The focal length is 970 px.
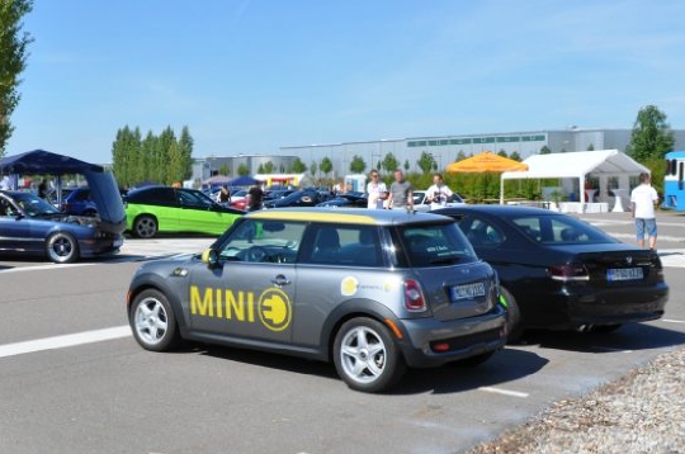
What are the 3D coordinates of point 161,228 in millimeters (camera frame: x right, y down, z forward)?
(-4999, 50, 26508)

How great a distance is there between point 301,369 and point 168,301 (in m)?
1.43

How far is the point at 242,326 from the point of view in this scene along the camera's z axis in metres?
8.47

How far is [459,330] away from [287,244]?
1646 millimetres

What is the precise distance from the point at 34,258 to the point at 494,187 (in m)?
48.1

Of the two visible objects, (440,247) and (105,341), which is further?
(105,341)

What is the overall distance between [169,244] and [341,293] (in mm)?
16833

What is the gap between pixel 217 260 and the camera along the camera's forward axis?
867 centimetres

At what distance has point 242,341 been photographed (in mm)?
8506

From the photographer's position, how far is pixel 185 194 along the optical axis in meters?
26.8

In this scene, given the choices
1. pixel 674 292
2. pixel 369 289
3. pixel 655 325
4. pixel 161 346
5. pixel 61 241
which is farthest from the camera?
pixel 61 241

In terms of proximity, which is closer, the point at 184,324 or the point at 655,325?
the point at 184,324

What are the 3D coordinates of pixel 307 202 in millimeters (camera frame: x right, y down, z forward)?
(-1522, -1050, 41792)

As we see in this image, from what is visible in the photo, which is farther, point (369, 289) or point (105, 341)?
point (105, 341)

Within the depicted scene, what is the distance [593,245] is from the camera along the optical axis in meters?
10.4

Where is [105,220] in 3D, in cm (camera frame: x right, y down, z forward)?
(-490, -15, 1976)

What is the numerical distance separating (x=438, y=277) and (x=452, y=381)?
1108 mm

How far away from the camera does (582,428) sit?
6842 mm

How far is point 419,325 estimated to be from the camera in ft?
25.0

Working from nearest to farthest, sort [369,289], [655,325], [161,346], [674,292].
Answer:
[369,289]
[161,346]
[655,325]
[674,292]

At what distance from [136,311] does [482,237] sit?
12.3 ft

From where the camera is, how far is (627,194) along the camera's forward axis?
5473cm

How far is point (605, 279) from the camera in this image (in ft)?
32.6
